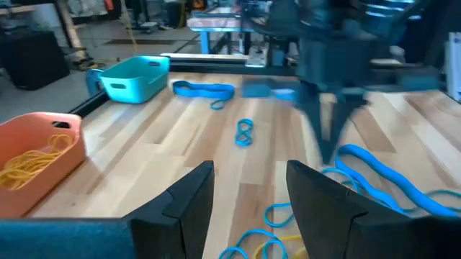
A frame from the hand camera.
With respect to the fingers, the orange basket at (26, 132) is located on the left.
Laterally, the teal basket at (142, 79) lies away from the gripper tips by 187 millimeters left.
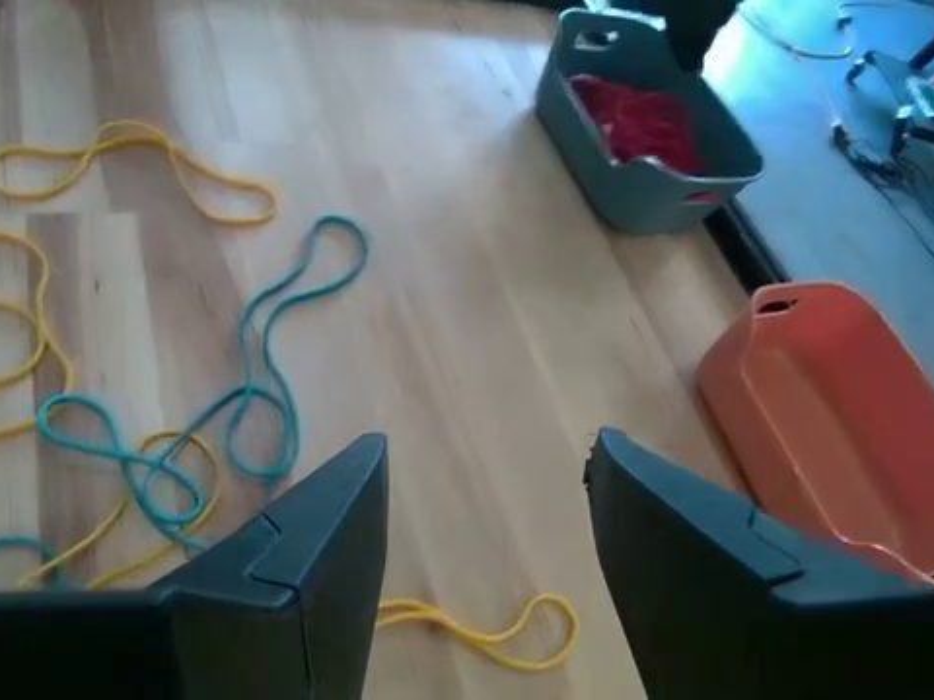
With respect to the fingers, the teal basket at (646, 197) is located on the right.
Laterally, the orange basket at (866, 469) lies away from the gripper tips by 232 millimeters right.
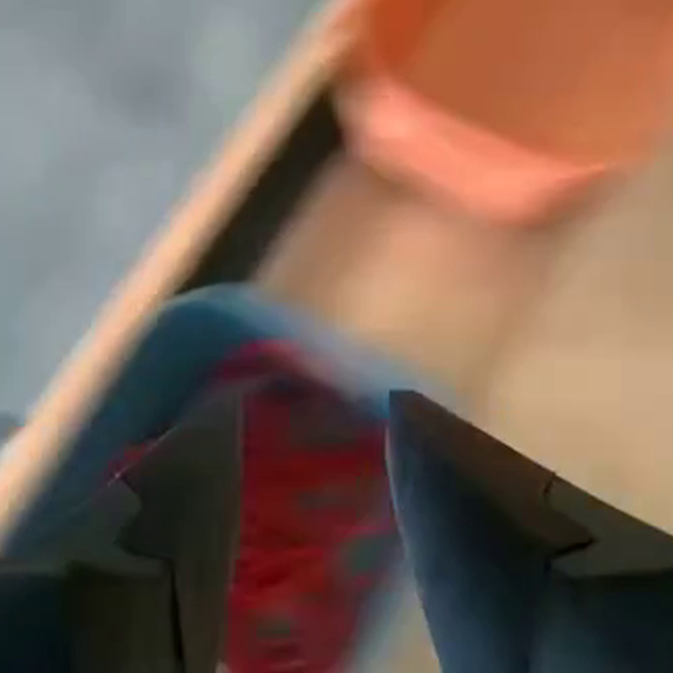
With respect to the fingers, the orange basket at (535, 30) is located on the right.
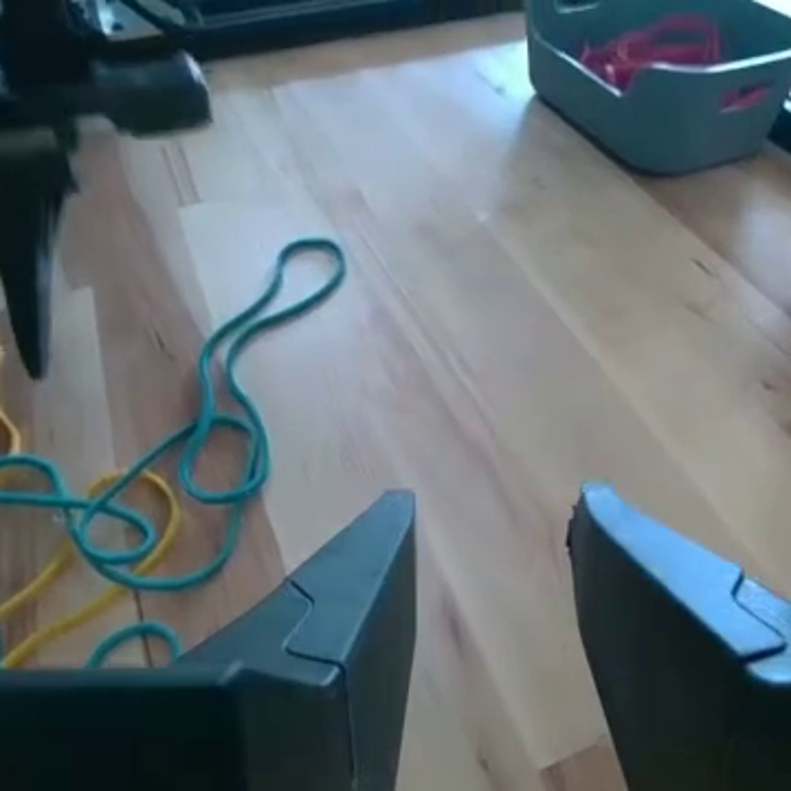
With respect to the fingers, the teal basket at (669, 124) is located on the right.
